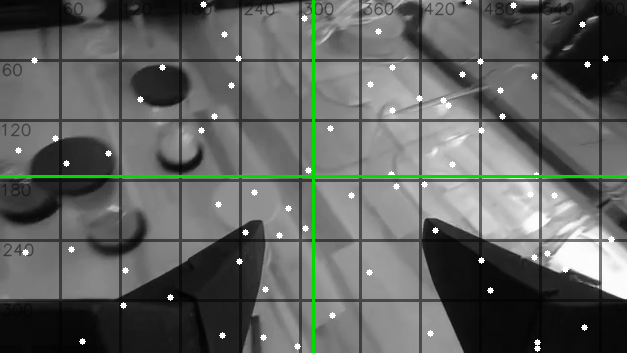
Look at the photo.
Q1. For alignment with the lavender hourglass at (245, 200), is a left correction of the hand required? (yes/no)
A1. yes

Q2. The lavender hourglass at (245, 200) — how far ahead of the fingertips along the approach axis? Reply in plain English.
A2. 9.8 cm more.

